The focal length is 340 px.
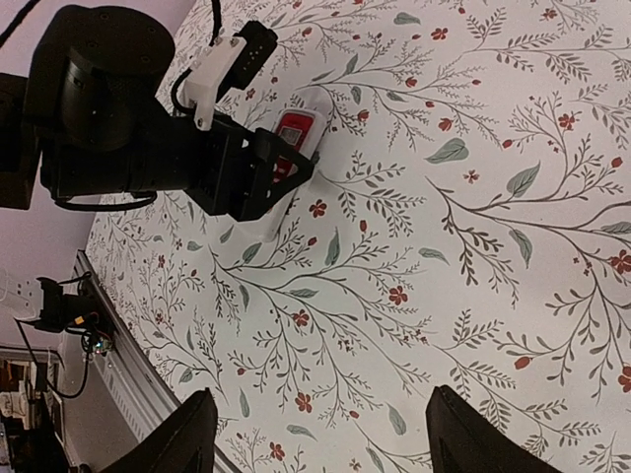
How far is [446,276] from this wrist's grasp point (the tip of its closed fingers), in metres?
0.158

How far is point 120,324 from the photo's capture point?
1.546ft

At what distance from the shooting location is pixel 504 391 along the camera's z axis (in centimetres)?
18.1

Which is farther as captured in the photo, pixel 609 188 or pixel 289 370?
pixel 289 370

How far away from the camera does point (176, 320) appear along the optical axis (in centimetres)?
38.0

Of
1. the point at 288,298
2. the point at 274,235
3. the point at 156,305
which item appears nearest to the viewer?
the point at 288,298

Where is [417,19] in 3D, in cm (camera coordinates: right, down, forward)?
(9.9, -21.2, 27.5)

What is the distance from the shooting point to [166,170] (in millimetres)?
210

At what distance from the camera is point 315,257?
285mm

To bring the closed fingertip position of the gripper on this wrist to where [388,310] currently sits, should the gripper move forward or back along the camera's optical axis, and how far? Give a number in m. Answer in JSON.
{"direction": "forward", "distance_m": 0.147}

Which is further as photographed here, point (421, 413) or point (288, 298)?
point (288, 298)

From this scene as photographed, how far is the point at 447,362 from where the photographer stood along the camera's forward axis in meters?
0.208

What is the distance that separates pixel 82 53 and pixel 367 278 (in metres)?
0.233

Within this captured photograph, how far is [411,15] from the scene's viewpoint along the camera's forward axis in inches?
11.02

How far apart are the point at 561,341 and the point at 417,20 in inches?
11.95

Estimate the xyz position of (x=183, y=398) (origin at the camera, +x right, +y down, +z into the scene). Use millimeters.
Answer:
(-159, 196, 349)

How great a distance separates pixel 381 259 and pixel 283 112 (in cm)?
19.6

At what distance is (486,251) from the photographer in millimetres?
209

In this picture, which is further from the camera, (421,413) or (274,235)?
(274,235)

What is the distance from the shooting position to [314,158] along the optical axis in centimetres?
30.9

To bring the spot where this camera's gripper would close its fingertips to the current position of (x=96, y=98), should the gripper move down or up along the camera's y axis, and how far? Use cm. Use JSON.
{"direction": "up", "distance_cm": 11.6}

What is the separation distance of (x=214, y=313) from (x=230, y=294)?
33 millimetres

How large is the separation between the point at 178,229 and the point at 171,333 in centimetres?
13.5

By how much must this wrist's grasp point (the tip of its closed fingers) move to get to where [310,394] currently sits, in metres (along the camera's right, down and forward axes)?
(-0.007, 0.081, 0.167)

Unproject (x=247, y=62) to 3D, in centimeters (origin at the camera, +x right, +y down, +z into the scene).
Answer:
(-5.0, -12.4, 21.8)

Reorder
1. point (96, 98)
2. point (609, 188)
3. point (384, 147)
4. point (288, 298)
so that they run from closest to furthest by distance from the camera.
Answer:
point (96, 98) → point (609, 188) → point (384, 147) → point (288, 298)

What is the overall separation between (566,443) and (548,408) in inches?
1.20
